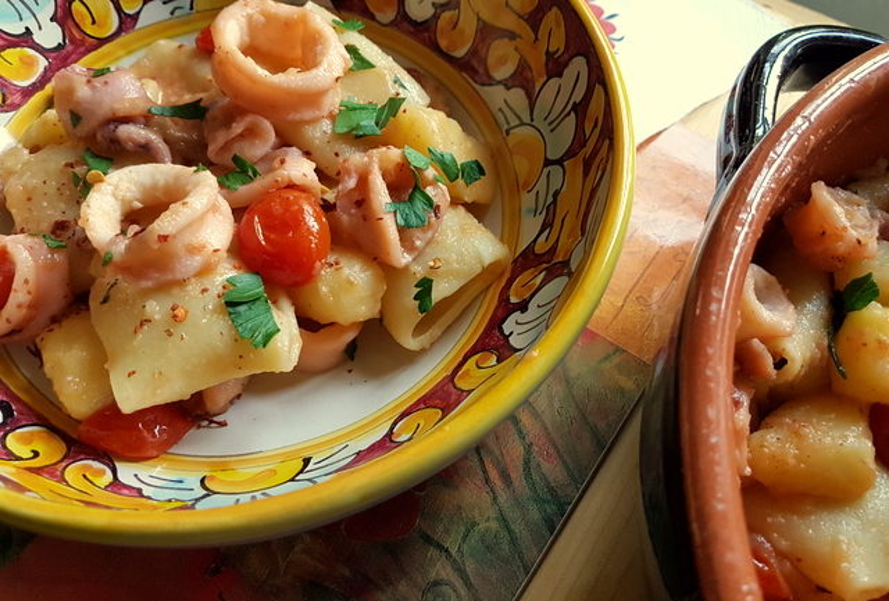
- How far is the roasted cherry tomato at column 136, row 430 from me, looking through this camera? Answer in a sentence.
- The roasted cherry tomato at column 136, row 430 sits 0.274 m from the camera.
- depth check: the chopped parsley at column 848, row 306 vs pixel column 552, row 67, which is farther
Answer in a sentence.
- Between pixel column 552, row 67 and the chopped parsley at column 848, row 306, the one that lies farther from the camera is pixel column 552, row 67.
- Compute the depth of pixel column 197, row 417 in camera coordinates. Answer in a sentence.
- The distance from the camera to pixel column 197, row 417 is 0.286 m.
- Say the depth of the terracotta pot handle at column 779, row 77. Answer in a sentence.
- Measured from the camera, the terracotta pot handle at column 779, row 77 is 0.269 m away.
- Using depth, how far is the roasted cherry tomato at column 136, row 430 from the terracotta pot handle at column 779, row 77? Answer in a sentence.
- The terracotta pot handle at column 779, row 77 lies at a distance from the roasted cherry tomato at column 136, row 430 of about 0.166 m.
